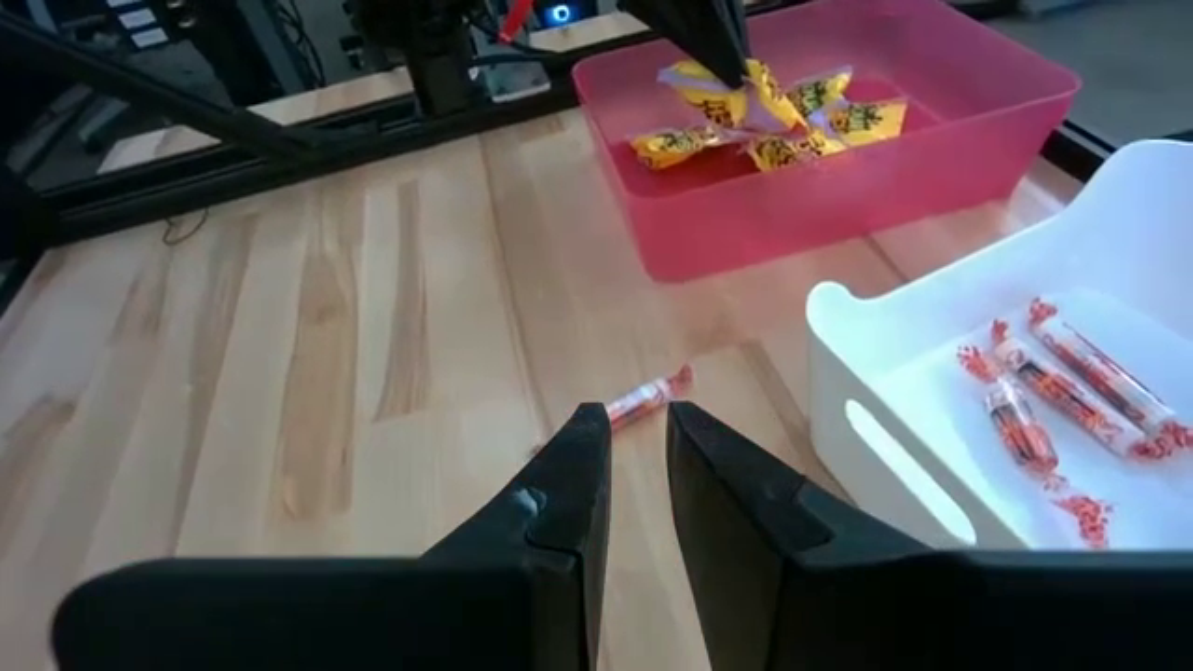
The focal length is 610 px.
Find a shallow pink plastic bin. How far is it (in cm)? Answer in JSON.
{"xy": [718, 215], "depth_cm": 32.3}
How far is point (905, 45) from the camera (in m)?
0.441
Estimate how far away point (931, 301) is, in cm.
26.6
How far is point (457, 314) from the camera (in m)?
0.370
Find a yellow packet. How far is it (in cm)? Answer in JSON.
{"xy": [867, 122], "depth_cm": 41.3}
